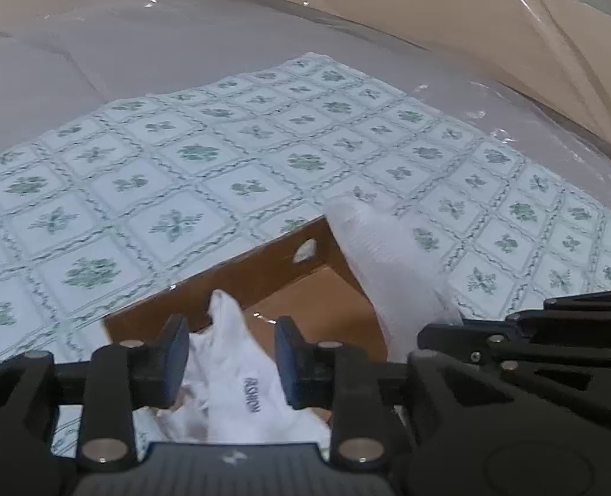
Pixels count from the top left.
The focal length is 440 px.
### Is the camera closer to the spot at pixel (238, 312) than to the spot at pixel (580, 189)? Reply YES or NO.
YES

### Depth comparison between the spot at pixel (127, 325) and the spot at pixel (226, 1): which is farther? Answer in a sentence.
Ranking the spot at pixel (127, 325) and the spot at pixel (226, 1) by depth, the farther comes out as the spot at pixel (226, 1).

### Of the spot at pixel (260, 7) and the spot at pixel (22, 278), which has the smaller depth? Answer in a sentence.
Of the spot at pixel (22, 278) and the spot at pixel (260, 7), the one nearer the lens is the spot at pixel (22, 278).

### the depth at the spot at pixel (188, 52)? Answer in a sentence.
In camera coordinates, the spot at pixel (188, 52) has a depth of 81.7 centimeters.

